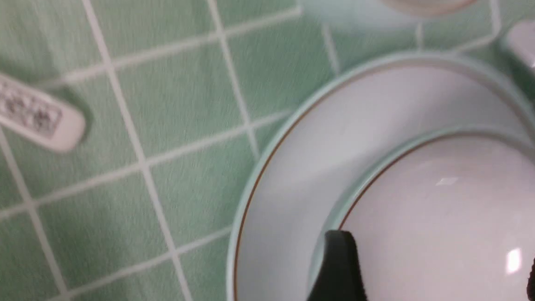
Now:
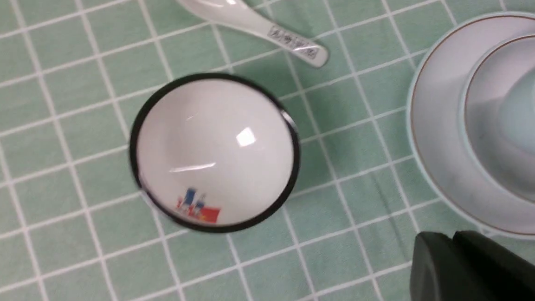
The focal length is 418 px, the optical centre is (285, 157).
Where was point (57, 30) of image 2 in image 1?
out of view
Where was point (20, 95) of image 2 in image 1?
out of view
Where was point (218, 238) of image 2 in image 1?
out of view
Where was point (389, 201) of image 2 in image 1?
out of view
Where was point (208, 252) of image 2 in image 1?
out of view
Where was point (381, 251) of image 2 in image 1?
out of view
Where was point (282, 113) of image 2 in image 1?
out of view
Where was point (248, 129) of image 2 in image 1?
out of view
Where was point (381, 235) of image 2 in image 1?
out of view
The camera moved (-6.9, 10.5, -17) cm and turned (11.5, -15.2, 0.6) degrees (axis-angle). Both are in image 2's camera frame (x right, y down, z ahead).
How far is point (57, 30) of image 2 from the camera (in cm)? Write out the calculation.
Same point in image 1: out of view, so can't triangulate
Depth by eye ~ 33.0 cm
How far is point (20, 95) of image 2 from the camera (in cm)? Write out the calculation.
Same point in image 1: out of view, so can't triangulate
Depth by eye ~ 32.4 cm
